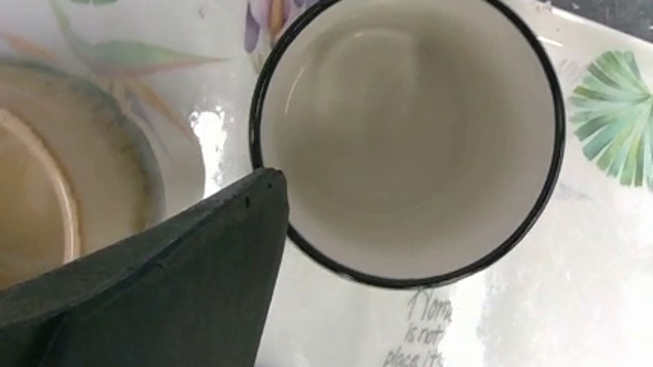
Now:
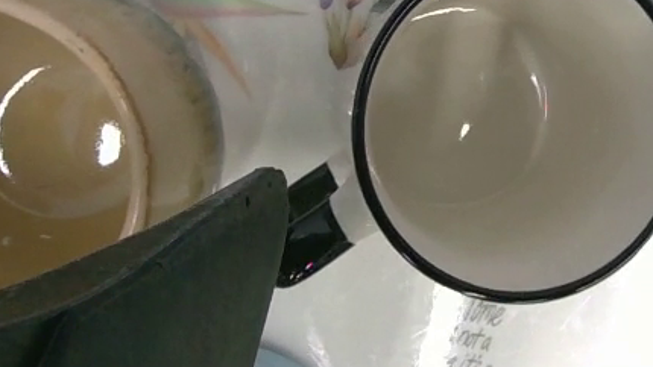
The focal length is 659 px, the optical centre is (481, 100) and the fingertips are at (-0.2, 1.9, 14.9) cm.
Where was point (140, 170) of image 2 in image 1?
[72, 217]
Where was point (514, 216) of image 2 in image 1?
[440, 216]
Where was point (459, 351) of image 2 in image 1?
[420, 349]
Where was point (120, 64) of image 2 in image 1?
[45, 128]
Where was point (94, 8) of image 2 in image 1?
[18, 82]
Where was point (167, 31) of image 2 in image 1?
[95, 92]
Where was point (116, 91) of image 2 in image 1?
[40, 151]
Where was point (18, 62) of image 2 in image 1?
out of view
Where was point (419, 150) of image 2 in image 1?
[350, 169]
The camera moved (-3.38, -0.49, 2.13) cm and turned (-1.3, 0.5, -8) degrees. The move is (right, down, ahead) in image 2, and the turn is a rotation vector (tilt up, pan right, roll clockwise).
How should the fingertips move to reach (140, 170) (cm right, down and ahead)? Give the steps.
Same point in image 1: (72, 217)
Lens distortion: small
Without the rotation = (72, 217) rotated by (1.3, -0.5, 8) degrees = (54, 144)
Parallax in x = 54 - 140 = -86 px
Pixels from centre = 54 - 481 = -427 px
Depth = (focal length × move right - pixels from centre × move ahead) / parallax = (659 × (-3.38) - (-427) × 2.13) / (-86) = (-2227.42 - (-909.51)) / (-86) = -1317.91 / (-86) = 15.3 cm
Right of the camera = (x - centre x) × depth / focal length = (140 - 481) × 15.3 / 659 = -7.9 cm
Down from the camera = (y - centre y) × depth / focal length = (170 - 100) × 15.3 / 659 = 1.6 cm
Offset = (right, down, depth) - fingertips = (-7.9, 1.6, 15.3) - (-0.2, 1.9, 14.9) = (-7.7, -0.3, 0.4) cm
Is that point where the fingertips would close? no
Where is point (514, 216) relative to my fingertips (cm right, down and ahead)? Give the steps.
Same point in image 1: (440, 216)
Lens distortion: small
Without the rotation = (440, 216) rotated by (1.3, -0.5, 8) degrees = (420, 194)
Parallax in x = 420 - 514 = -94 px
Pixels from centre = 420 - 481 = -61 px
Depth = (focal length × move right - pixels from centre × move ahead) / parallax = (659 × (-3.38) - (-61) × 2.13) / (-94) = (-2227.42 - (-129.93)) / (-94) = -2097.49 / (-94) = 22.3 cm
Right of the camera = (x - centre x) × depth / focal length = (514 - 481) × 22.3 / 659 = 1.1 cm
Down from the camera = (y - centre y) × depth / focal length = (216 - 100) × 22.3 / 659 = 3.9 cm
Offset = (right, down, depth) - fingertips = (1.1, 3.9, 22.3) - (-0.2, 1.9, 14.9) = (1.3, 2.0, 7.4) cm
Is that point where the fingertips would close? no
